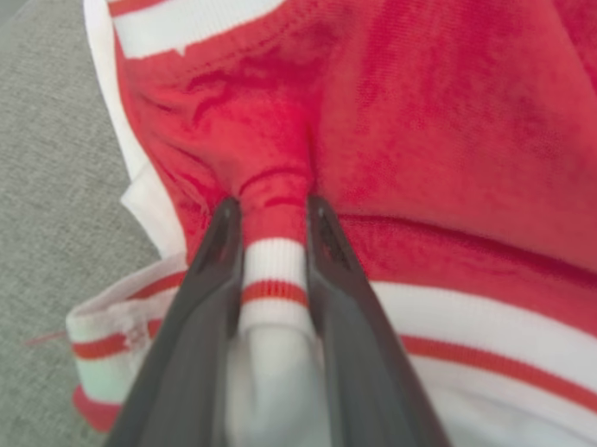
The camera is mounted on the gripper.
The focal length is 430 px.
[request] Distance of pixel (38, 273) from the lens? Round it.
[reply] About 11 cm from the camera.
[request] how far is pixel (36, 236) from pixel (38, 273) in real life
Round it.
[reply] approx 1 cm
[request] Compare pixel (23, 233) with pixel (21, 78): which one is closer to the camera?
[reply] Pixel (23, 233) is closer to the camera.
